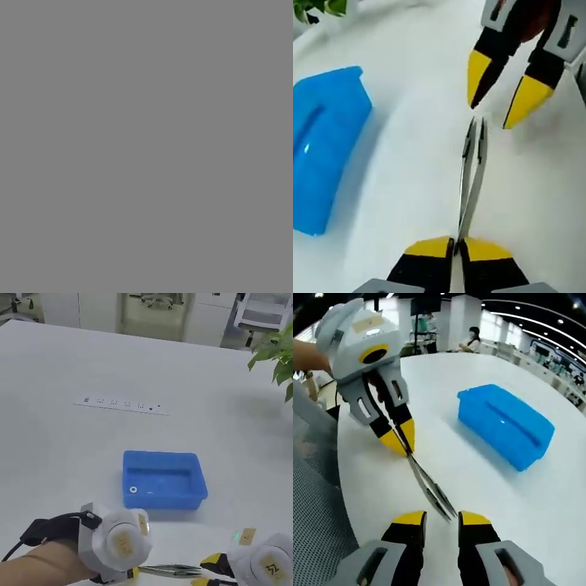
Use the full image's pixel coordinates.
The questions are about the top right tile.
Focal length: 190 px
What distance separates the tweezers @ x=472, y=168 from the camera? 15.3 cm
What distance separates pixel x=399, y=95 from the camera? 21.9 cm
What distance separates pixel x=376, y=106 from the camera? 21.5 cm
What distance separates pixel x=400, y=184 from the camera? 15.5 cm
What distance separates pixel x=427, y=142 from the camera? 17.4 cm
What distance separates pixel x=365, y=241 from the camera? 13.1 cm
